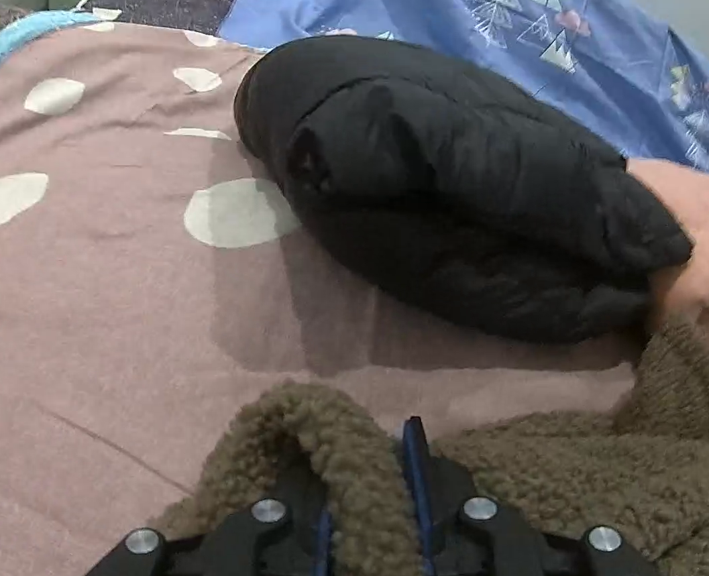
### Estimate the distance from the camera to the point at (220, 15). Use mm.
around 685 millimetres

### Is the gap between the camera and the point at (207, 432) smaller than 50 millimetres? (yes/no)
no

### From the camera, how far is the point at (404, 332) in mm?
around 186 millimetres

### What's the distance to the point at (128, 87) from the camera position in mm?
around 351 millimetres

### Along the viewing direction, how far away is the point at (410, 399) in mm?
around 165 millimetres

